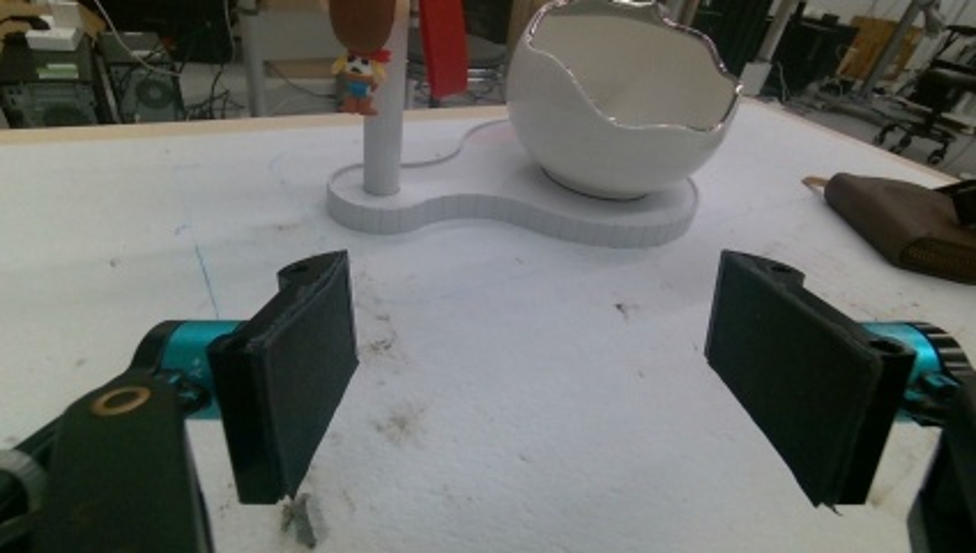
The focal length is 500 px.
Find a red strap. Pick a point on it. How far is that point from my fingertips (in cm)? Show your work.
Where the fingertips would meet: pixel (533, 304), depth ≈ 11.2 cm
Red strap: pixel (443, 40), depth ≈ 22.2 cm
Forward = object depth − fingertip depth = 22.2 − 11.2 = 11.0 cm
Right of the fingertips ≈ -3.0 cm
Down from the fingertips ≈ -11.1 cm
Total distance = √(forward² + right² + down²) = √(11.0² + (-3.0)² + (-11.1)²) = 15.9 cm
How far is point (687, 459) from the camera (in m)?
0.18
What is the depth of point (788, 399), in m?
0.08
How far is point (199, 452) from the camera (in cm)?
14.9
